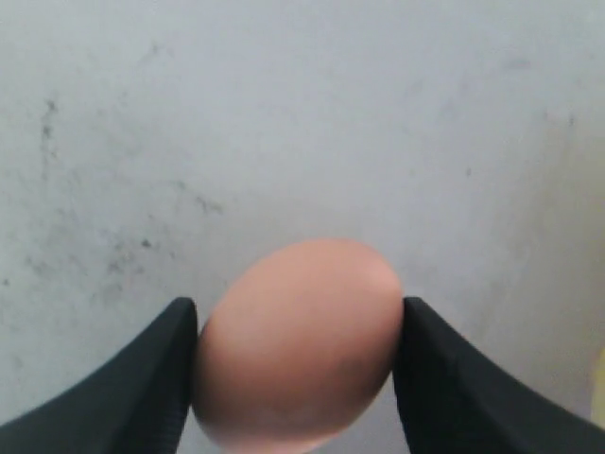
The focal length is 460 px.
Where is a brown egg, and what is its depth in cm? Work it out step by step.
Location: (299, 340)
Endpoints: (198, 342), (395, 350)
Apparent span = √((395 − 198)² + (350 − 342)²) = 197 px
Physical span ≈ 4.2 cm
Distance from the camera = focal length × physical span / apparent span = 460 × 4.2 / 197 = 9.8 cm
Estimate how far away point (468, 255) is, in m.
0.153
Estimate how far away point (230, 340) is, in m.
0.093
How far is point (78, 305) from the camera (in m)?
0.143
